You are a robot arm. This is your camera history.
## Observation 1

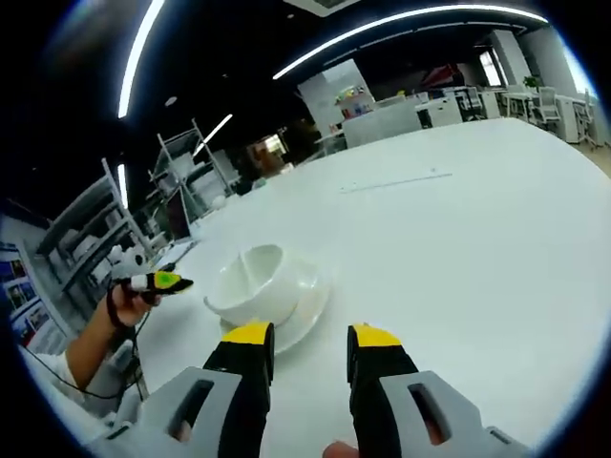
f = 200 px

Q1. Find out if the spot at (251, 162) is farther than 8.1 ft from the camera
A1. Yes

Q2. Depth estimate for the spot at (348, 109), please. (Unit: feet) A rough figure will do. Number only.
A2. 11

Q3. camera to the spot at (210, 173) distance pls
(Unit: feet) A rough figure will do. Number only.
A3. 8

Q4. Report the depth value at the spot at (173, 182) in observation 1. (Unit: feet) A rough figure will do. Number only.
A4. 9

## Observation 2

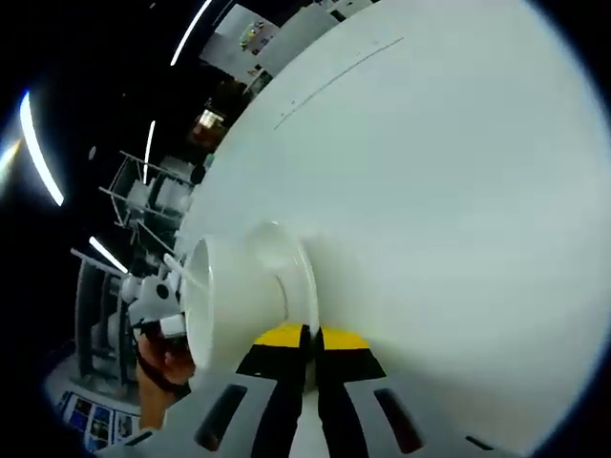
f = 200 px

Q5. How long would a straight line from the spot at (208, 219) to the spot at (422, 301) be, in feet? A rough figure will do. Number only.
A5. 2

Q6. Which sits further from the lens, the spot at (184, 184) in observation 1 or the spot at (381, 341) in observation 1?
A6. spot at (184, 184) in observation 1

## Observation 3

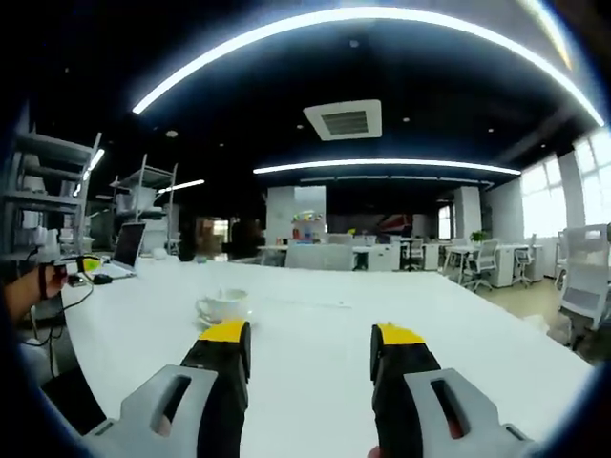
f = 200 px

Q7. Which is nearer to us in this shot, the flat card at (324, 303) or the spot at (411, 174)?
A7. flat card at (324, 303)

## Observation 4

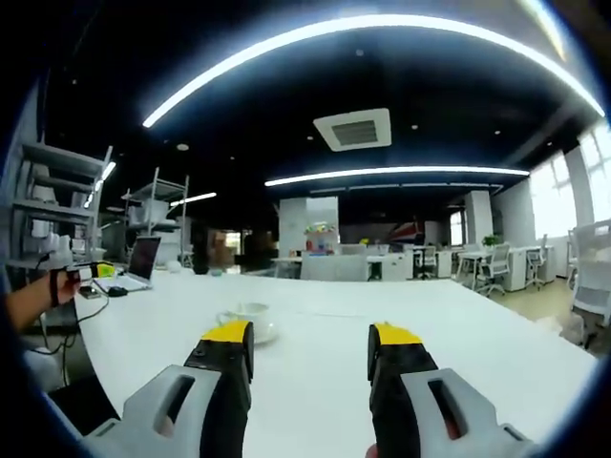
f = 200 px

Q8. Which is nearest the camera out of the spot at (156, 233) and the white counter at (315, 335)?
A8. white counter at (315, 335)

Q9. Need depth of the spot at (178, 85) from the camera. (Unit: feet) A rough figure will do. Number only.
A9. 5

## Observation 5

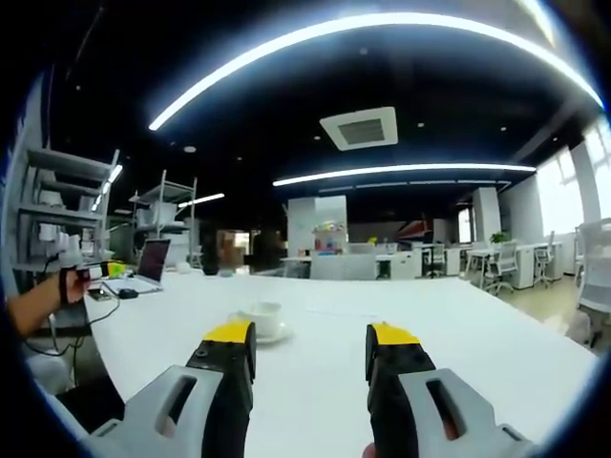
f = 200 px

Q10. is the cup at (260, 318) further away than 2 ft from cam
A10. No

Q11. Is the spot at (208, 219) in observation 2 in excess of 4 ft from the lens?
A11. No

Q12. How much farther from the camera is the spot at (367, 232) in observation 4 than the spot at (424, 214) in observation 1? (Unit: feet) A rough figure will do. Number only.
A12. 17

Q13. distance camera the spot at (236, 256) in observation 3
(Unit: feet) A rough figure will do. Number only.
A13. 18

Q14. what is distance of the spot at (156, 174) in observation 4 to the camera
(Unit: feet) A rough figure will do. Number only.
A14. 7

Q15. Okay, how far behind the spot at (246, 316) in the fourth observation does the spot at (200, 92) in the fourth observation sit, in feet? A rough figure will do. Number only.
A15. 4

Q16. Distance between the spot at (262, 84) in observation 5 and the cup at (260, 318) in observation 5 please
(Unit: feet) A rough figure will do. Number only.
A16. 8

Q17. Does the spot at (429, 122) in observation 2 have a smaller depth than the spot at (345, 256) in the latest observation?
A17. Yes

